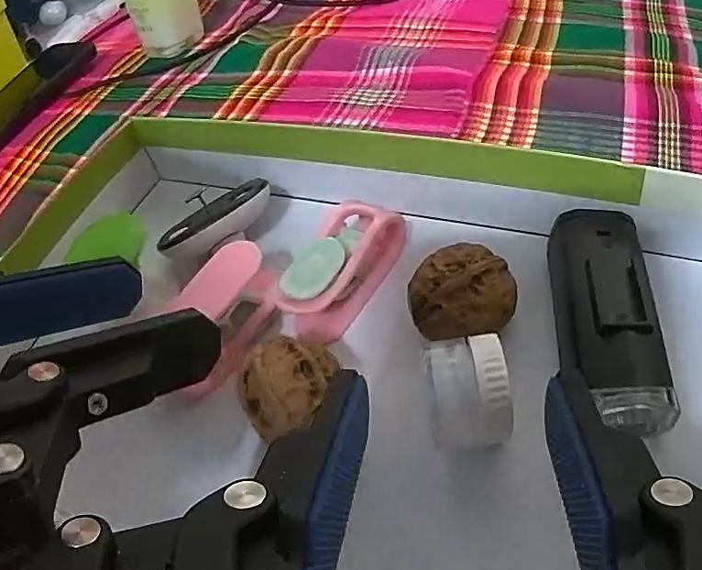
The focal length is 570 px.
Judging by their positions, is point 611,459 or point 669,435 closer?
point 611,459

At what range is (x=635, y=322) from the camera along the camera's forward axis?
123 mm

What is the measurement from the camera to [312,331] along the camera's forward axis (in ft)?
0.534

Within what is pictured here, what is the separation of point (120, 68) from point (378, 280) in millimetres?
289

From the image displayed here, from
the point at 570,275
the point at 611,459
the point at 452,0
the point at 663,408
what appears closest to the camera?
the point at 611,459

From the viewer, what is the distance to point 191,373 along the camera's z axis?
0.441ft

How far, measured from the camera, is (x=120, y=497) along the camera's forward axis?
0.152m

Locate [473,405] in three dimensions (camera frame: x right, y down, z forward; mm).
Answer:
(27, 27, 122)

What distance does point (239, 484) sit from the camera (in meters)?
0.082

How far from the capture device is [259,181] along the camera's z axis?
19.5cm

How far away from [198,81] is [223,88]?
0.026 meters

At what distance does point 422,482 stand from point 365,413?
0.039m

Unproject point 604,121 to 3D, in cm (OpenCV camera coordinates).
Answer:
(10.2, -6.7, 20.6)

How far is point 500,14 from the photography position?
28.9 cm

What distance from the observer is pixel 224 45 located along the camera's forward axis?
33.4cm

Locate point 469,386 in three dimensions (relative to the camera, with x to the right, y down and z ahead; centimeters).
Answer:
(2.6, 2.3, 12.4)

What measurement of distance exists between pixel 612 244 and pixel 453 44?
0.175 m

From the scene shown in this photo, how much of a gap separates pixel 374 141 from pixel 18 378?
0.126 m

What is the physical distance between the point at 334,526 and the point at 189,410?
0.095 meters

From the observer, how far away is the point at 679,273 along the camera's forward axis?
0.152 metres

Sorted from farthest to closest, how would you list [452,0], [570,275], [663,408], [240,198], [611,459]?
1. [452,0]
2. [240,198]
3. [570,275]
4. [663,408]
5. [611,459]

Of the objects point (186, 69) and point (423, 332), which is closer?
point (423, 332)

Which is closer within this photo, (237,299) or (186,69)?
(237,299)
